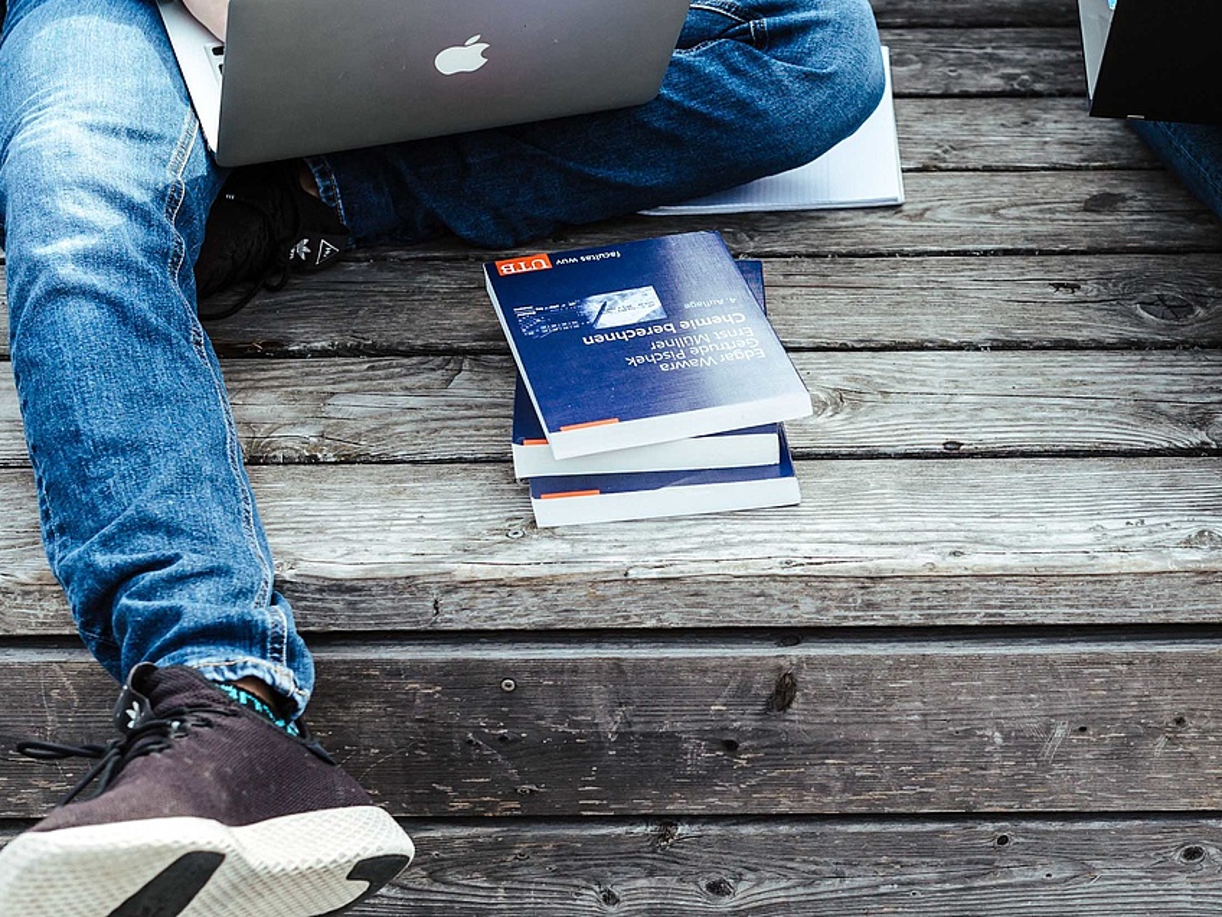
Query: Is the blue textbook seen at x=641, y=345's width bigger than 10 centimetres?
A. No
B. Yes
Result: B. Yes
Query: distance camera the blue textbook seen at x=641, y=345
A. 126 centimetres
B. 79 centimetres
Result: A. 126 centimetres
